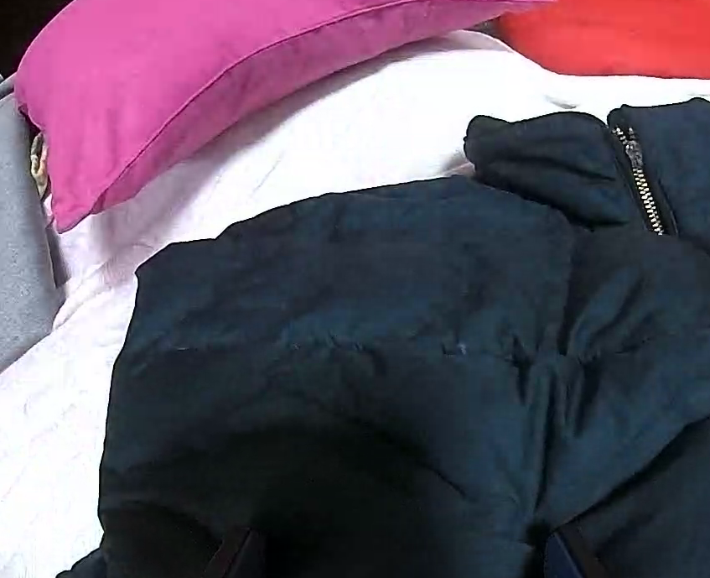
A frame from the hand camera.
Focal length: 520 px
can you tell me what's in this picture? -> a dark padded jacket with a metal zip is spread out on a pale, whitish cloth, with a pink cushion and something bright red behind it and gripper tips at the bottom edge.
Work out how far the spot at pixel (362, 348) is from the navy padded jacket @ (568, 398). -> Approx. 59 millimetres
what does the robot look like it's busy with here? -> probably folding or handling clothing
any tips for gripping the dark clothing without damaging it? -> pinch a loose fold of the fabric gently and keep the gripper clear of the metal zip.
